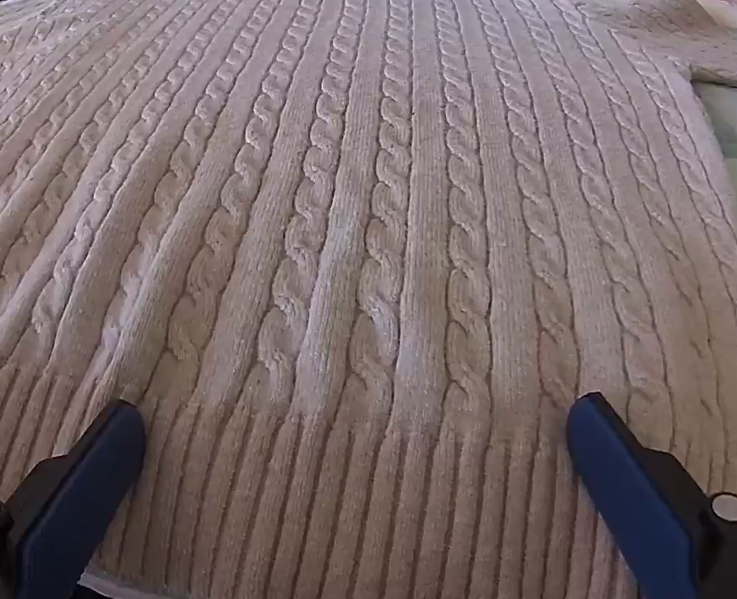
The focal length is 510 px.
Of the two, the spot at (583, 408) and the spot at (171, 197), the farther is the spot at (171, 197).
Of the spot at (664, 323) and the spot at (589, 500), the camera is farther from the spot at (664, 323).
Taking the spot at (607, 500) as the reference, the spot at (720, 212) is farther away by 6.8 centimeters.
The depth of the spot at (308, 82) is 20.5 centimeters.
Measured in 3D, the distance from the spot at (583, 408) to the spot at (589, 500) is 2.2 centimeters.
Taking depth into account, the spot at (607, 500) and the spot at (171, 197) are 15.1 centimeters apart.
